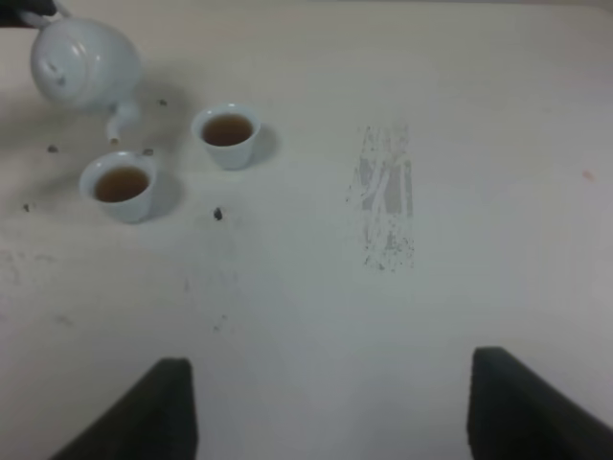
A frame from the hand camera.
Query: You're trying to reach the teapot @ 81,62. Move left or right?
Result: Hmm, left.
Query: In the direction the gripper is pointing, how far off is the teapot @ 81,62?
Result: The teapot @ 81,62 is 33 cm ahead.
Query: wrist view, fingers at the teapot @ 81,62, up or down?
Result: Up, as the camera sees it.
